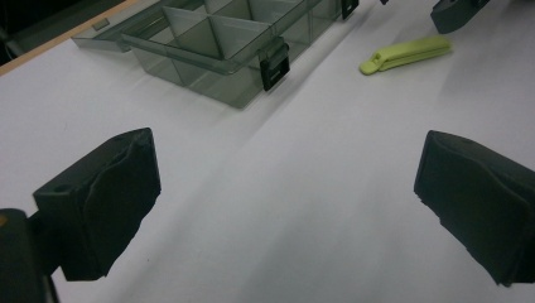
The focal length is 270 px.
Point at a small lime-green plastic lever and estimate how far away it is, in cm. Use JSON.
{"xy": [401, 53], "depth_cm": 19.4}
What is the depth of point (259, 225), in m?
0.14
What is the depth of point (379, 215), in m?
0.13
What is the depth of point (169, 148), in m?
0.19
